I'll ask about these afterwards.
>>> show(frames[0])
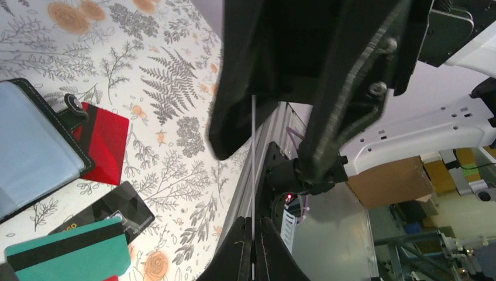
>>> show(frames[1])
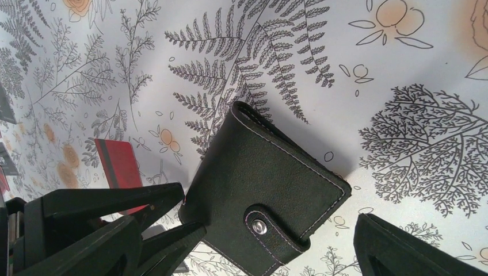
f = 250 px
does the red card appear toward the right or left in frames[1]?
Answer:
Left
